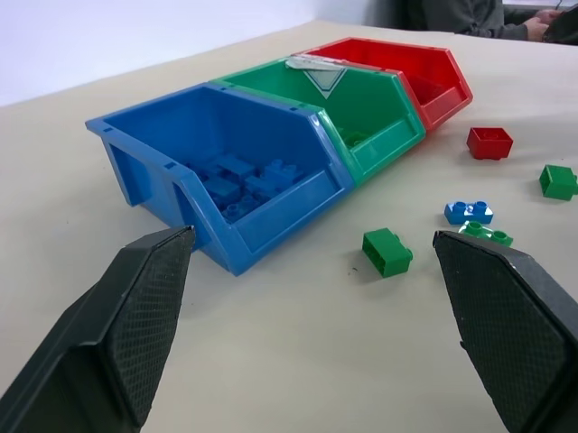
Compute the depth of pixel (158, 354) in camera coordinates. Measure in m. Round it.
0.07 meters.
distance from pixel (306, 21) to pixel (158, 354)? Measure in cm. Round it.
103 centimeters.
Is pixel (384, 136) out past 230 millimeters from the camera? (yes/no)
Yes.
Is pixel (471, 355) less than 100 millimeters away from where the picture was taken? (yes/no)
Yes.
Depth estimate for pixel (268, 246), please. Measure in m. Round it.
0.23 meters.
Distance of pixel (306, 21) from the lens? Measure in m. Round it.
0.94 meters.
